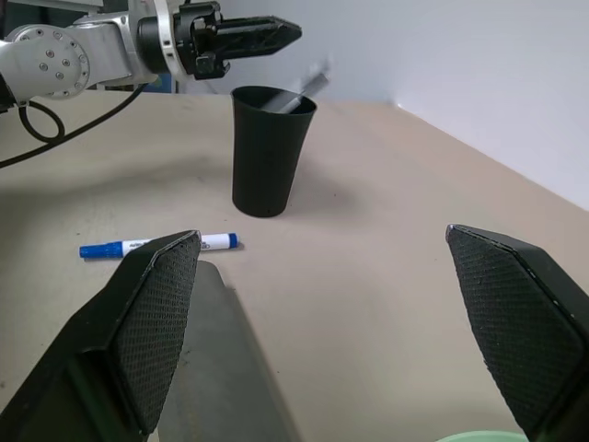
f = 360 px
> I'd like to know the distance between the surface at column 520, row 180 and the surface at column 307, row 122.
It's about 39.9 cm.
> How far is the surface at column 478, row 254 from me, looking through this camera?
8.6 cm, roughly.
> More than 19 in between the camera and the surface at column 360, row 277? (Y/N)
N
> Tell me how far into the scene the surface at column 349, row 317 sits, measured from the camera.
Roughly 26.3 cm.
